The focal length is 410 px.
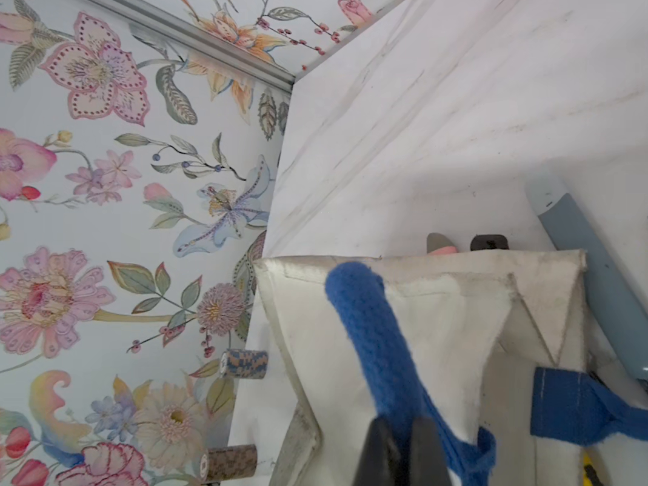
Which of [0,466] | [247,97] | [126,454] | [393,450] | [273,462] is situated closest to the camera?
[393,450]

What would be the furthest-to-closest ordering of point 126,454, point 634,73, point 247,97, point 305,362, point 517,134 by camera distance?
1. point 247,97
2. point 126,454
3. point 305,362
4. point 517,134
5. point 634,73

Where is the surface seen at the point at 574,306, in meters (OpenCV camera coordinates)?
(0.169, 0.040, 0.251)

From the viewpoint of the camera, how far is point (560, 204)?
0.264m

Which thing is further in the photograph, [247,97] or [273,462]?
[247,97]

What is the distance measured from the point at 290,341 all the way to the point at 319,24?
0.524m

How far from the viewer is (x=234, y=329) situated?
838 mm

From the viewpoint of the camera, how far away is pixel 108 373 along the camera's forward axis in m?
0.744

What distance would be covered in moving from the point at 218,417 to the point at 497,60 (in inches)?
29.23

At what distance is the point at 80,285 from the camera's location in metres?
0.726

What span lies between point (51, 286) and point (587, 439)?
29.12 inches

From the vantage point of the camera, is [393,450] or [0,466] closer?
[393,450]

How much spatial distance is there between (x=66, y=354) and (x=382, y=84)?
0.612 metres

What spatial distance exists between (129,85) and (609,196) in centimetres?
75.9

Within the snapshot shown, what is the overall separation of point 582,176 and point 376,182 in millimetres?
259

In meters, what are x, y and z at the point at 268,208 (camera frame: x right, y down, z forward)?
(-0.107, -0.069, 0.872)

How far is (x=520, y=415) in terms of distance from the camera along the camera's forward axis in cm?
25.9

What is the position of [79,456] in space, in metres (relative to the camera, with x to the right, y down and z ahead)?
(-0.361, 0.300, 0.726)

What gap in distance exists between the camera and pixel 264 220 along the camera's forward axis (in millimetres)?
868

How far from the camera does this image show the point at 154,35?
77.2 cm

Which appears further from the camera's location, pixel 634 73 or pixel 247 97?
pixel 247 97

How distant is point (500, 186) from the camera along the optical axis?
13.02 inches

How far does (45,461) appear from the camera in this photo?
708mm
